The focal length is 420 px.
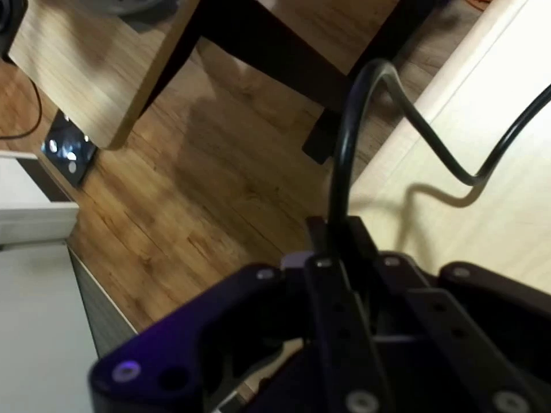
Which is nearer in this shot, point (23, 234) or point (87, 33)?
point (87, 33)

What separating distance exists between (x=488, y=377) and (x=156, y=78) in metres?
0.450

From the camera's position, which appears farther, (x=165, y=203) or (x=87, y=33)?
(x=165, y=203)

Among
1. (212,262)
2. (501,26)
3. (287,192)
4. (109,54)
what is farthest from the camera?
(212,262)

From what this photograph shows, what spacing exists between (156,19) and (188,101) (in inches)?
41.67

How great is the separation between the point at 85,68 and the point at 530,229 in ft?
1.564

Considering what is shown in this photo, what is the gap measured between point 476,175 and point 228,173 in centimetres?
110.2

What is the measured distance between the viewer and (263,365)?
0.119m

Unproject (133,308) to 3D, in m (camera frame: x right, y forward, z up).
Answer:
(-0.544, 1.591, -0.390)

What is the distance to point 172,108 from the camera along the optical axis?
149.6 cm

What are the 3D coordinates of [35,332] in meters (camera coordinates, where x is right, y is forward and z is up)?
(-0.811, 1.397, -0.429)

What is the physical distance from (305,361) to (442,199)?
0.980 ft

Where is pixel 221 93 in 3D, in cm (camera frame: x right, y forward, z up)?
(-18.2, 140.3, 37.9)

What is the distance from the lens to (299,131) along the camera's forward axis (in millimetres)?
1276

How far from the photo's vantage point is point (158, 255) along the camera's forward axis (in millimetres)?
1538

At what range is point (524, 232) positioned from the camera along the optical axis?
32.8 centimetres

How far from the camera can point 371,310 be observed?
5.17 inches

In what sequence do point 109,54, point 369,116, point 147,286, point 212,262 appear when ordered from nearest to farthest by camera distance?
point 109,54, point 369,116, point 212,262, point 147,286

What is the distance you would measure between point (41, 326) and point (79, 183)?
0.581 m

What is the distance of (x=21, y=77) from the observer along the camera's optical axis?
191.6cm

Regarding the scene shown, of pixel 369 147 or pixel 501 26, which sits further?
pixel 369 147

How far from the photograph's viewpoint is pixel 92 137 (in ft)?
1.576

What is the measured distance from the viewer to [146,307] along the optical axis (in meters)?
1.564
